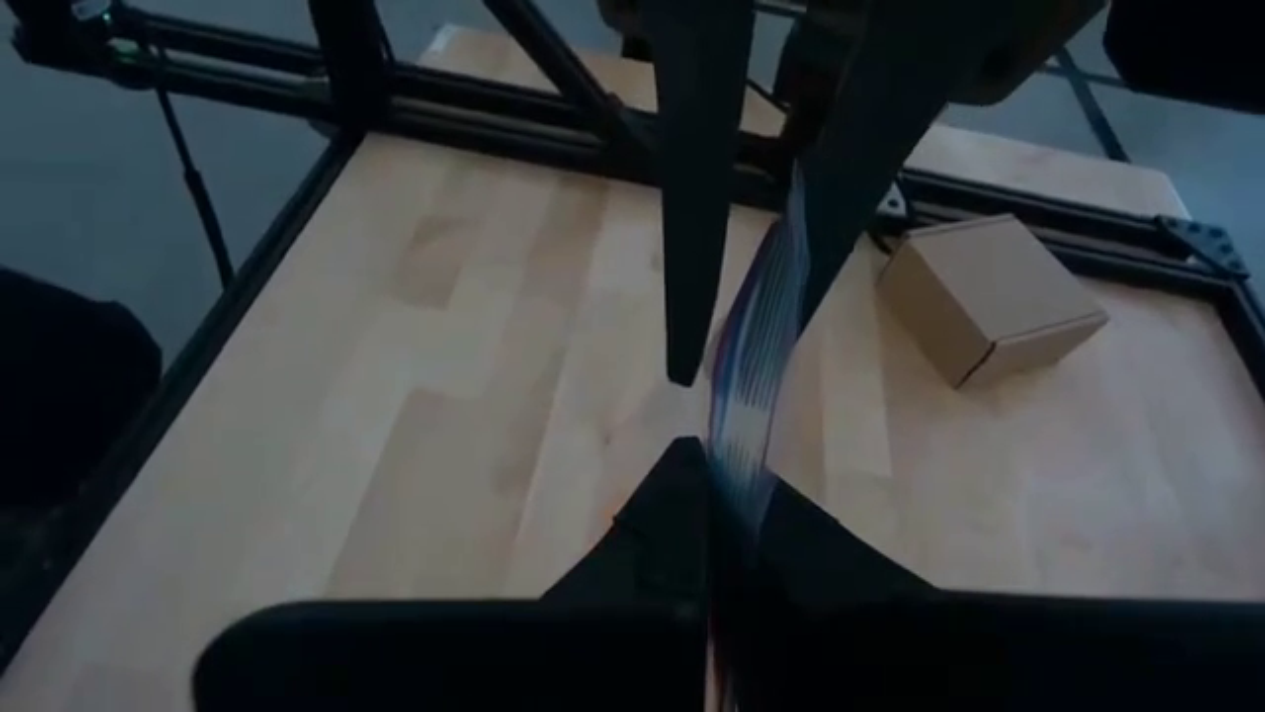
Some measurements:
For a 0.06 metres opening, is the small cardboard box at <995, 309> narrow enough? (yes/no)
No.
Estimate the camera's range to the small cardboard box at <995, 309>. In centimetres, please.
42.3 centimetres.
